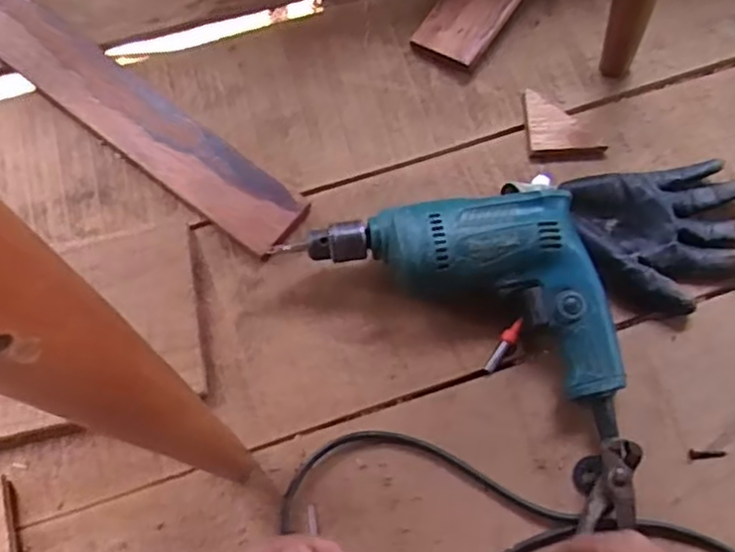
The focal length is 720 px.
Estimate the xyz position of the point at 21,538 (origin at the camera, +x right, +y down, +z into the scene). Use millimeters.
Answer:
(-258, 196, 548)

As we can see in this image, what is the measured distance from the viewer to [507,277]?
22.05 inches

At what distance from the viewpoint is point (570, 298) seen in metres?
0.555

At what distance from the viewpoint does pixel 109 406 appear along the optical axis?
26.8 centimetres

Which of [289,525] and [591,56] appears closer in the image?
[289,525]

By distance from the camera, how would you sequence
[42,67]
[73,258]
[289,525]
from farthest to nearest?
[42,67] → [73,258] → [289,525]

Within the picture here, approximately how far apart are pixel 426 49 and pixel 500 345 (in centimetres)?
29.3

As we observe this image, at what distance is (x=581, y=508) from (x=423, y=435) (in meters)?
0.131

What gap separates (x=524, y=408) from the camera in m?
0.563

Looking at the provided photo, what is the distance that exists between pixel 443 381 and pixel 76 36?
1.556ft

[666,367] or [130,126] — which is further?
[130,126]

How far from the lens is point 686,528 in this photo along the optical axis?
53.6 cm

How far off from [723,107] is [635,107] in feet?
0.264

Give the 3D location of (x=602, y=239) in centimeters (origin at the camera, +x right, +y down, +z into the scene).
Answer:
(19.8, -3.0, 59.9)

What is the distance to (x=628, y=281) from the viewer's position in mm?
580

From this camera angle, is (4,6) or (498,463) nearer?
(498,463)

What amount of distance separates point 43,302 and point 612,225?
1.701ft

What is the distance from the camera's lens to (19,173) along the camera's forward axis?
652 millimetres

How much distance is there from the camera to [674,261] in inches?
23.07

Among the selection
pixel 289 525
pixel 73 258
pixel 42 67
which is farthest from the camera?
pixel 42 67

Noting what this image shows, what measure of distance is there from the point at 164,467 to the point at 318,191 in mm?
260

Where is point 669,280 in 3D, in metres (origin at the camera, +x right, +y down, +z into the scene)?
(0.244, 0.004, 0.573)

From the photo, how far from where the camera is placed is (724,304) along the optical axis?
59.1 cm
